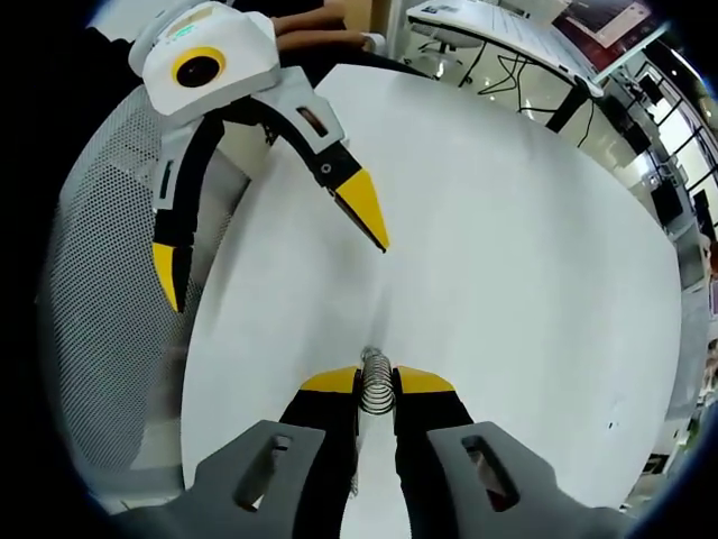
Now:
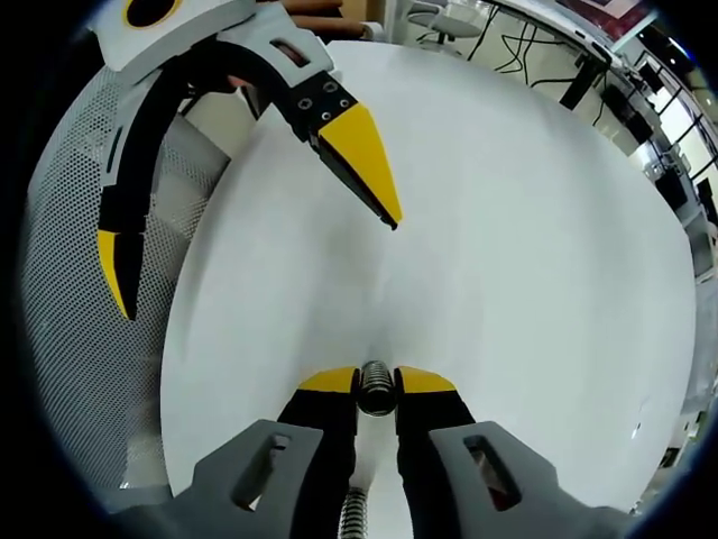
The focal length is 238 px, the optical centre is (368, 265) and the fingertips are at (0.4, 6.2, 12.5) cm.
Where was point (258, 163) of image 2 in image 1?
[275, 184]
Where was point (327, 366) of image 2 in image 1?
[328, 366]
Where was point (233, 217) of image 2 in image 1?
[255, 231]
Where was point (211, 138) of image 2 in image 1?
[232, 160]
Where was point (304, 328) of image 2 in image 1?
[314, 327]
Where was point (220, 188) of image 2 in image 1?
[242, 205]
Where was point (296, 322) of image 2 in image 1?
[307, 323]
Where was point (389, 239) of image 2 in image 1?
[382, 256]
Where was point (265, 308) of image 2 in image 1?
[282, 309]
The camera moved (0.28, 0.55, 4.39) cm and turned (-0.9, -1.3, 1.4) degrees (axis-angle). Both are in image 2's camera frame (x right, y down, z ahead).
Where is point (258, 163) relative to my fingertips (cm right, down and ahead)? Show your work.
In image 1: (275, 184)
Lens distortion: too large to triangulate
Estimated depth ≈ 17.2 cm
Right of the camera ≈ -9.3 cm
Down from the camera ≈ -8.6 cm
From the fingertips = (right, down, depth) - fingertips = (-9.3, -8.6, 17.2) - (0.4, 6.2, 12.5) = (-9.7, -14.8, 4.7) cm
Between the fingers? no
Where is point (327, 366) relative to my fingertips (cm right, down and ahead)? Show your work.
In image 1: (328, 366)
Lens distortion: small
Corrected for the turn = (328, 366) rotated by (0.9, 1.3, -1.4) degrees = (336, 362)
Shift in x = 336 - 327 = 9 px, too small to triangulate
Estimated depth ≈ 13.2 cm
Right of the camera ≈ -2.5 cm
Down from the camera ≈ 6.0 cm
From the fingertips = (right, down, depth) - fingertips = (-2.5, 6.0, 13.2) - (0.4, 6.2, 12.5) = (-2.9, -0.2, 0.7) cm
Between the fingers? maybe
